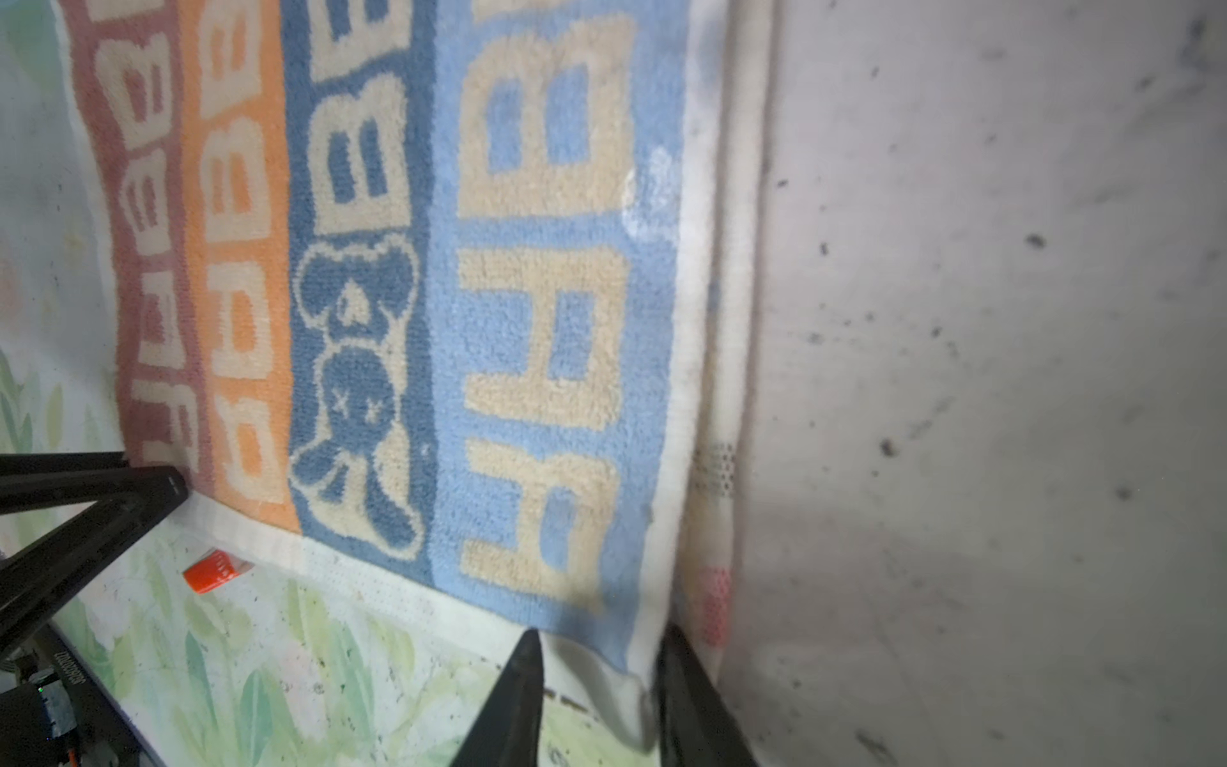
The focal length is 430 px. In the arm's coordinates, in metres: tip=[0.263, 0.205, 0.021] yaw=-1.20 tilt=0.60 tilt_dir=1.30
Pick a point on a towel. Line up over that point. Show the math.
Towel: pixel (402, 195)
Where the gripper would land: (599, 648)
Gap right in the picture ≈ -0.050 m
Gap up in the picture ≈ 0.096 m
Picture right, in the arm's axes = (cos(yaw), sin(yaw)) = (cos(-1.20), sin(-1.20)) = (0.362, -0.932)
Picture up, in the arm's axes = (-sin(yaw), cos(yaw)) = (0.932, 0.362)
Move = gap right × picture right + gap up × picture up = -0.050 × (0.362, -0.932) + 0.096 × (0.932, 0.362) = (0.071, 0.081) m
Goal = tip + move = (0.263, 0.205) + (0.071, 0.081) = (0.334, 0.286) m
Length of the move = √(0.071² + 0.081²) = 0.108 m
Lined up before moving (within 0.02 m)? 0.108 ≥ 0.02, so no
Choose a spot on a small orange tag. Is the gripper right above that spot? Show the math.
Small orange tag: pixel (219, 568)
Where the gripper would land: (599, 648)
Gap right in the picture ≈ -0.190 m
Gap up in the picture ≈ -0.027 m (measured in the arm's xy plane; from this camera angle, the point appears above the landing spot)
Picture right, in the arm's axes = (cos(yaw), sin(yaw)) = (cos(-1.20), sin(-1.20)) = (0.362, -0.932)
Picture up, in the arm's axes = (-sin(yaw), cos(yaw)) = (0.932, 0.362)
Move = gap right × picture right + gap up × picture up = -0.190 × (0.362, -0.932) + (-0.027) × (0.932, 0.362) = (-0.094, 0.167) m
Goal = tip + move = (0.263, 0.205) + (-0.094, 0.167) = (0.169, 0.372) m
Length of the move = √((-0.094)² + 0.167²) = 0.192 m
Lined up (within 0.02 m)? 0.192 ≥ 0.02, so no
